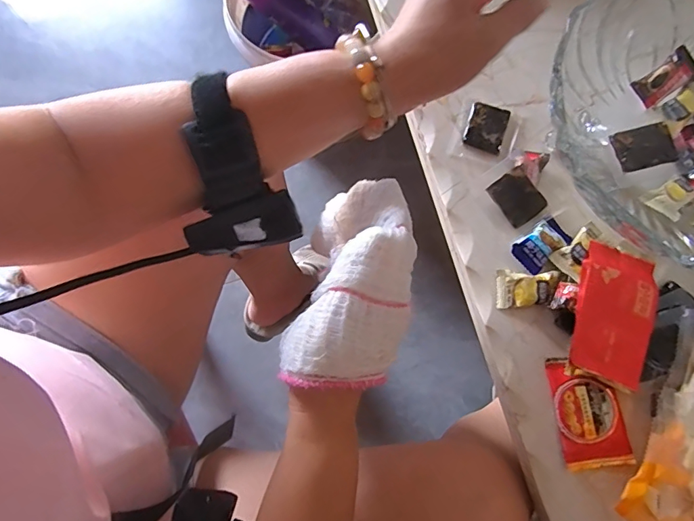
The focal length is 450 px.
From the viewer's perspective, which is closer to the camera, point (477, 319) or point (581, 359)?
point (581, 359)

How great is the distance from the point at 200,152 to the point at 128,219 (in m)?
0.08

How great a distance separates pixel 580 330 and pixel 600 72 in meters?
0.21

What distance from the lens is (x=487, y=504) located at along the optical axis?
0.30 metres

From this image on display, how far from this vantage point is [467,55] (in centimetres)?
25.3

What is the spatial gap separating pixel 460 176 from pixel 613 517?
10.99 inches

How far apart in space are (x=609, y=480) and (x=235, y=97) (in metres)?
0.36

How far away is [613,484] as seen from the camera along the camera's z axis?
309 millimetres

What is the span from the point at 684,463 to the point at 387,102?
0.28 m

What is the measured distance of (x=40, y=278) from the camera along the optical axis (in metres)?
0.38

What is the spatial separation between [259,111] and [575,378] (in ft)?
0.95

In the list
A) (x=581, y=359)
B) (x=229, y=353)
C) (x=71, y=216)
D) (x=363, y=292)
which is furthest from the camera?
(x=229, y=353)

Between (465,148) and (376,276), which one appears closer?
(376,276)

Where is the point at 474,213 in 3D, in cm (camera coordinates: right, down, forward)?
(10.6, -3.9, 36.5)

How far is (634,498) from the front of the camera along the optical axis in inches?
11.22

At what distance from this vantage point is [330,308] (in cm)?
23.2

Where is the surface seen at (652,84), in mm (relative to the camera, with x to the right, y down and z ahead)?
(240, -138, 340)

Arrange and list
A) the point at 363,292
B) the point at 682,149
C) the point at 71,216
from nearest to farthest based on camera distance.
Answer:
1. the point at 363,292
2. the point at 71,216
3. the point at 682,149

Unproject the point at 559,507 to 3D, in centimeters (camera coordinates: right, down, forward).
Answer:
(15.5, 18.0, 31.5)

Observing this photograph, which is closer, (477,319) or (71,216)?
(71,216)

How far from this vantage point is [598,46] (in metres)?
0.35

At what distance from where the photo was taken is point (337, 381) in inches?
9.31

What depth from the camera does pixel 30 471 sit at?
186mm
